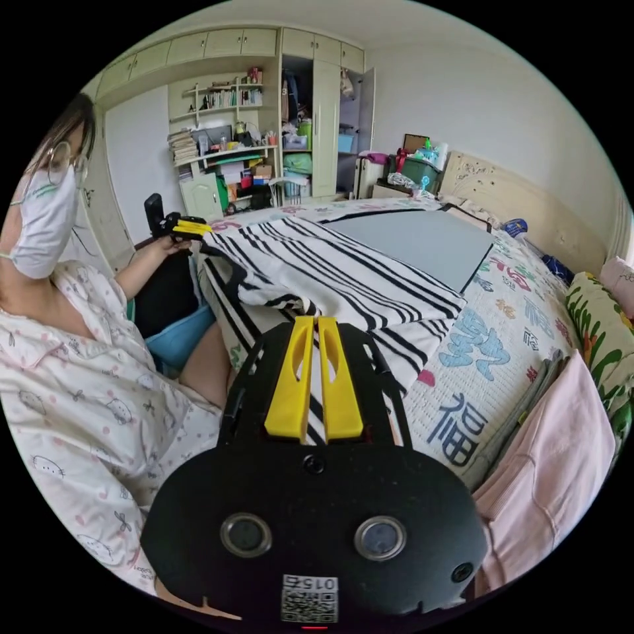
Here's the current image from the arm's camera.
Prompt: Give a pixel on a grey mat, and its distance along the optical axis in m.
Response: column 429, row 241, 0.69 m

